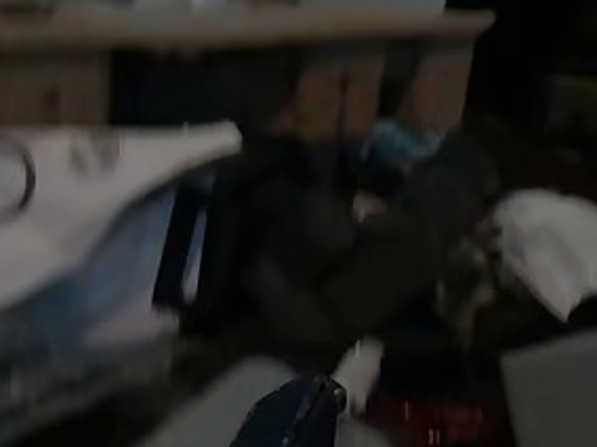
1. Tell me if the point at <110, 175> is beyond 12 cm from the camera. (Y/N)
Y
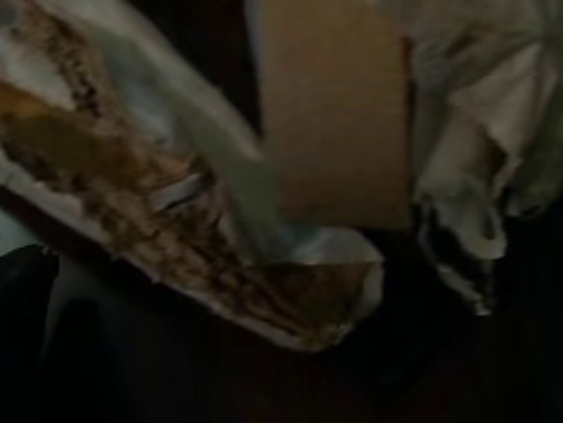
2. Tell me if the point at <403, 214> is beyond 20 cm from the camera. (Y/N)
N
